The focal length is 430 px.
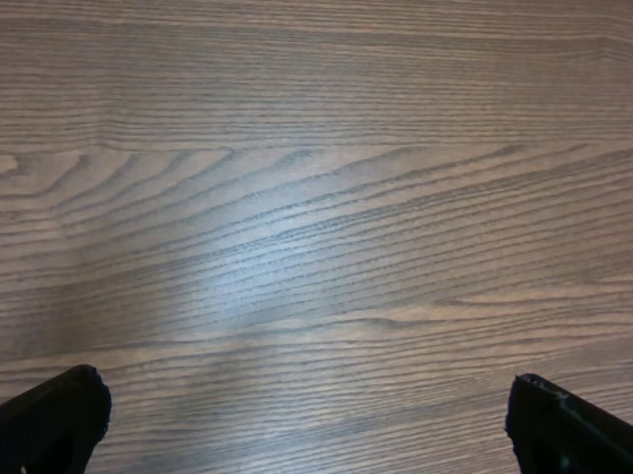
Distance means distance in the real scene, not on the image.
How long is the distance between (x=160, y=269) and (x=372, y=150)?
0.174 m

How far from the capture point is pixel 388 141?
33.0 centimetres

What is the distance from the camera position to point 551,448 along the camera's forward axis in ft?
0.265

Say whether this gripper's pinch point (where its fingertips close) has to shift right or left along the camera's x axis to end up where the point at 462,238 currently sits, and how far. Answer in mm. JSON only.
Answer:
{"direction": "right", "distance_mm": 117}

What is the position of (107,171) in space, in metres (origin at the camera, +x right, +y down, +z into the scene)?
(-0.134, -0.042, 0.271)

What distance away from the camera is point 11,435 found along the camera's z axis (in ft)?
0.215

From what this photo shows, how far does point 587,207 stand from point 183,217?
338 millimetres

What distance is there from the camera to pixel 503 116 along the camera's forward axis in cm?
36.3

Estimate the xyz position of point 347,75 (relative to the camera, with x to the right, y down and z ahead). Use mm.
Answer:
(23, -123, 327)

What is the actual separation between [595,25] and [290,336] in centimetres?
40.4

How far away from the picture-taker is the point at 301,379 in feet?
0.947

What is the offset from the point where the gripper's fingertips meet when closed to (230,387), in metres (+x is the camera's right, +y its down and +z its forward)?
(-0.053, 0.064, 0.180)

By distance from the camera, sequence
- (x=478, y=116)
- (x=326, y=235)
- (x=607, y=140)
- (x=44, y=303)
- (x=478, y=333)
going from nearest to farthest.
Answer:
(x=44, y=303) → (x=326, y=235) → (x=478, y=333) → (x=478, y=116) → (x=607, y=140)

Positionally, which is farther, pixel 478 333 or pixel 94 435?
pixel 478 333

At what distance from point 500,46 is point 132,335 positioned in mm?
371

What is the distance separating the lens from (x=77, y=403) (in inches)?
3.29

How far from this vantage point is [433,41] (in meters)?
0.353

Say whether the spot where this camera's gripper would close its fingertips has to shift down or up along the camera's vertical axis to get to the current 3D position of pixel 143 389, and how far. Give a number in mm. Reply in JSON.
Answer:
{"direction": "down", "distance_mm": 60}

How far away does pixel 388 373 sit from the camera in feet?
1.005

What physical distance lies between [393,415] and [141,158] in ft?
0.810

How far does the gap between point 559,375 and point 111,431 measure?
333 mm

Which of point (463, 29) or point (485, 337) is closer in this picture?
point (485, 337)

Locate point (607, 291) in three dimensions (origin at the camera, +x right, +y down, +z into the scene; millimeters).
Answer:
(250, 47, 371)

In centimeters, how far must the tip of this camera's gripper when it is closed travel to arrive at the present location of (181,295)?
19.8

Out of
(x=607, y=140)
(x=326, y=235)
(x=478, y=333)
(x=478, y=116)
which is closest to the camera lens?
(x=326, y=235)

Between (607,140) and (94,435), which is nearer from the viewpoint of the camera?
(94,435)

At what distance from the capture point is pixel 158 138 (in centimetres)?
28.2
